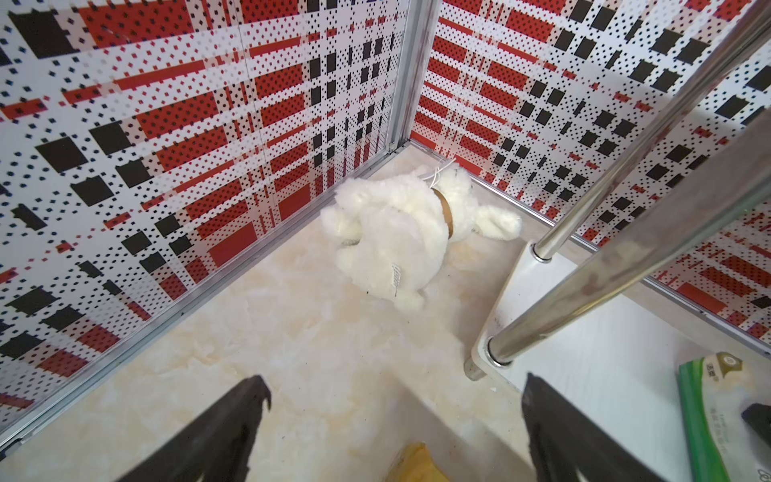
Compute the distance between the fingertips and the plush toy located at (396, 233). Report lengths in cm.
Answer:
20 centimetres.
